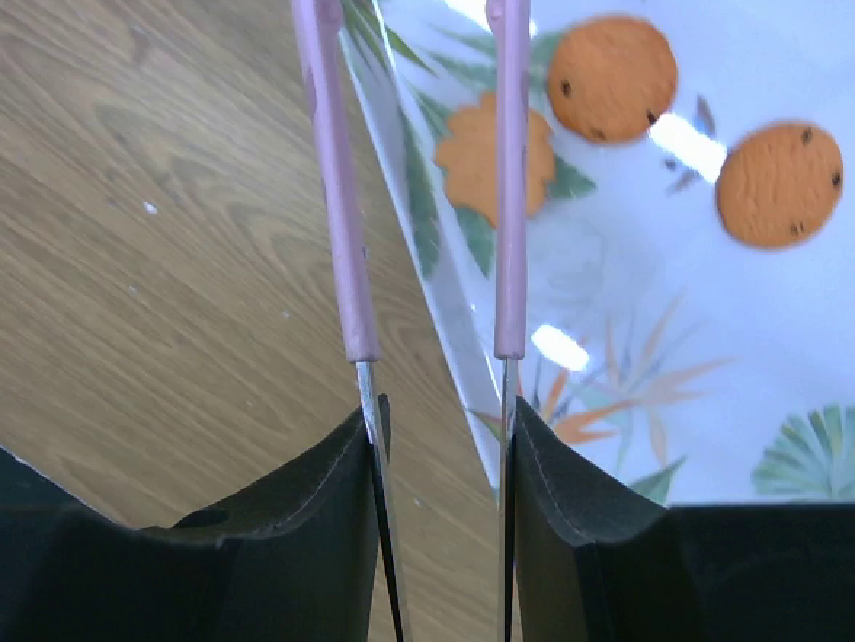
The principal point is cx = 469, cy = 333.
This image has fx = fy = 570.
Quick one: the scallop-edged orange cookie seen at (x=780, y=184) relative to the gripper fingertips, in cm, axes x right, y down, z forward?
(11.4, -7.1, 4.7)
